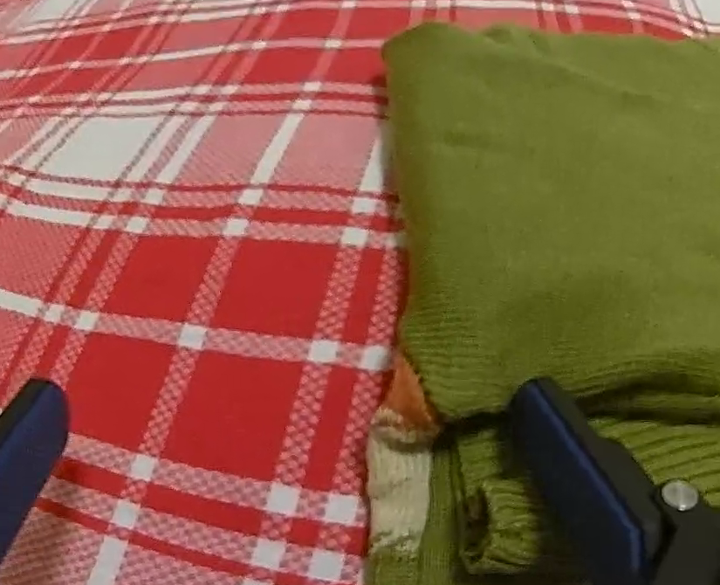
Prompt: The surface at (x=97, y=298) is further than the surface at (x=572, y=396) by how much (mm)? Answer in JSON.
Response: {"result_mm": 54}

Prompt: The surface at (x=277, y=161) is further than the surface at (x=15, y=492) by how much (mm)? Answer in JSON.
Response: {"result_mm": 112}

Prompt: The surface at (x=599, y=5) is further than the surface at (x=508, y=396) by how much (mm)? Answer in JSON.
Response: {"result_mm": 133}

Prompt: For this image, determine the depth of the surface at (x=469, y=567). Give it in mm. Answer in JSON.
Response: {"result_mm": 98}

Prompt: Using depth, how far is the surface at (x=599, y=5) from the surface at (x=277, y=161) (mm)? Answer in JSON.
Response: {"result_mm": 205}

